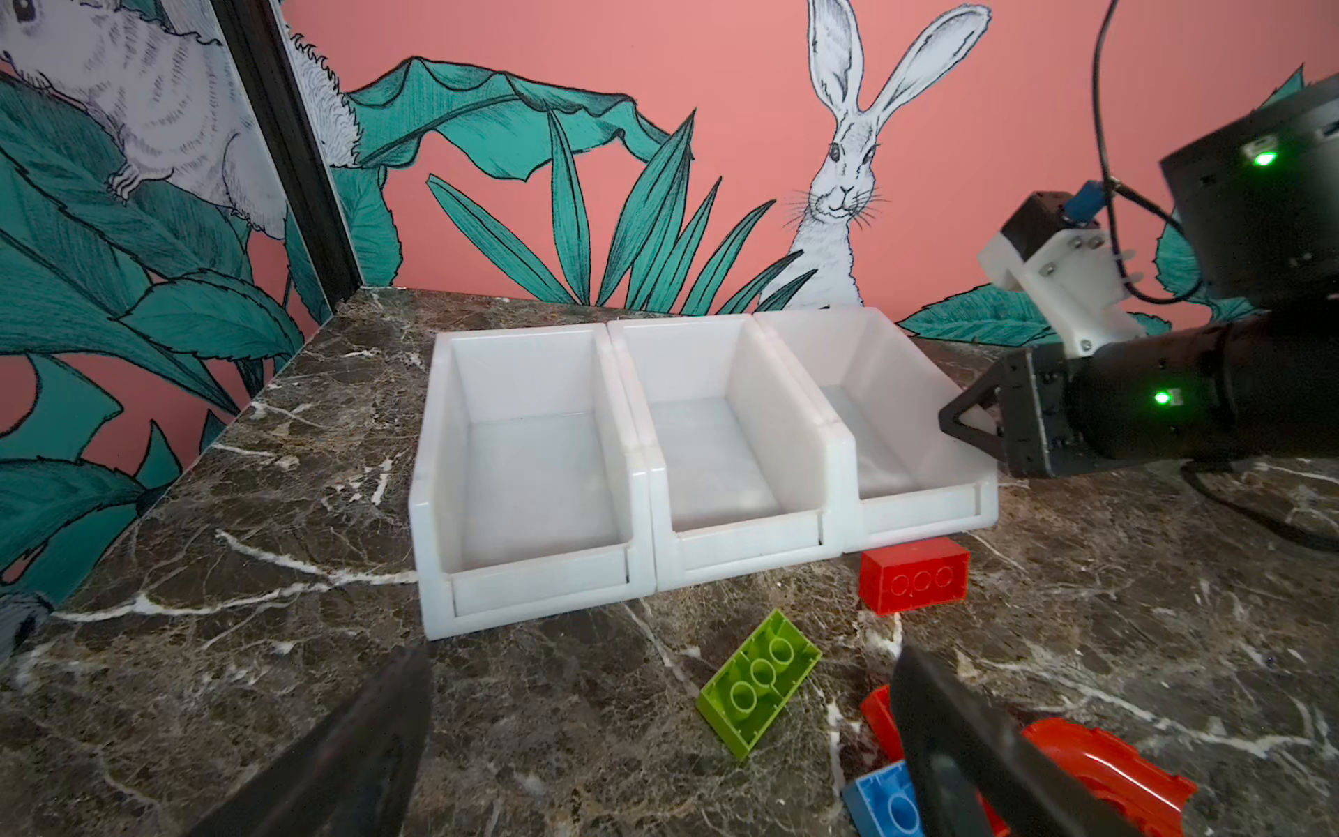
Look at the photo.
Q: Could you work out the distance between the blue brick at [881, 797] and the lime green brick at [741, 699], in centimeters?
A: That's roughly 6.9 centimeters.
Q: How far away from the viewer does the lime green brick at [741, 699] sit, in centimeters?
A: The camera is 23.8 centimeters from the lime green brick at [741, 699].
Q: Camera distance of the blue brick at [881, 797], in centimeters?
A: Approximately 21.3 centimeters.
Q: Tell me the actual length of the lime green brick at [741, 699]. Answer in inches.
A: Best guess, 2.6 inches.
